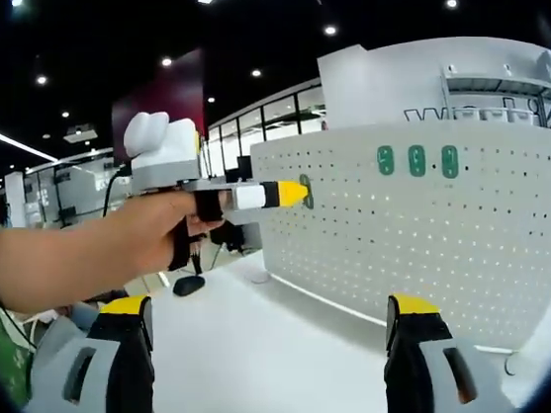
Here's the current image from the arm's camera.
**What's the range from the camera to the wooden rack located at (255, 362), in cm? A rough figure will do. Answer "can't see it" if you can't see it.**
can't see it

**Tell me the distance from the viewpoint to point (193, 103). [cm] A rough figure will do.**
59 cm

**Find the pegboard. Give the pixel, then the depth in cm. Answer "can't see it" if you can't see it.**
(444, 244), 23 cm

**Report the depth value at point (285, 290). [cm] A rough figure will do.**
51 cm

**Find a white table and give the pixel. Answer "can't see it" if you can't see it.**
(266, 353)

